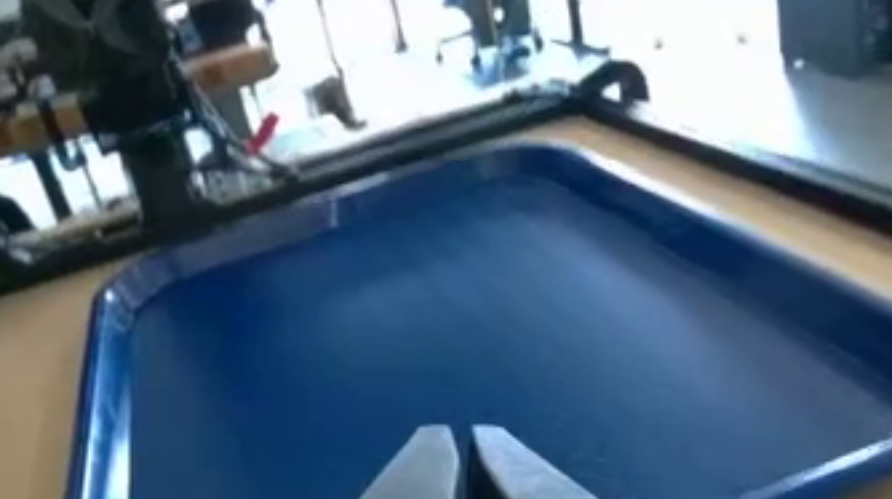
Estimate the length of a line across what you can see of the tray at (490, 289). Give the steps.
True span ≈ 36.3 cm
Edge pixels: (75, 450), (869, 296)
Span in the image = √((869 − 75)² + (450 − 296)²) = 809 px
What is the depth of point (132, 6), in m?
0.534
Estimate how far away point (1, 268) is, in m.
0.721
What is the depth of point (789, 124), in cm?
332.2
